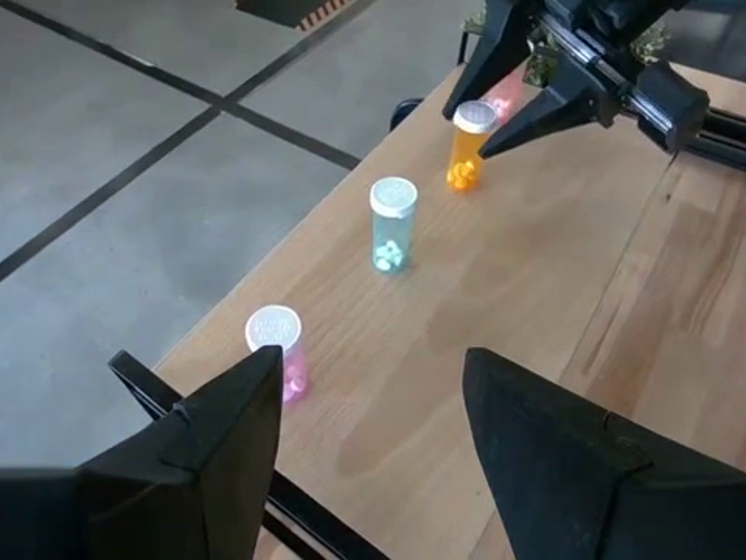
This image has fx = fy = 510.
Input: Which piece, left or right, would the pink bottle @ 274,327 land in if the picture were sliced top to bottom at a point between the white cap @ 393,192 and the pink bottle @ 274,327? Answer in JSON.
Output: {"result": "left"}
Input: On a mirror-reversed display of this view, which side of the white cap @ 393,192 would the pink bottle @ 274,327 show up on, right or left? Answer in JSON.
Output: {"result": "right"}
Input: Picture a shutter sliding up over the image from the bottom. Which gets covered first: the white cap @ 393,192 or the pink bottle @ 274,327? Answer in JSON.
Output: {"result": "the pink bottle"}
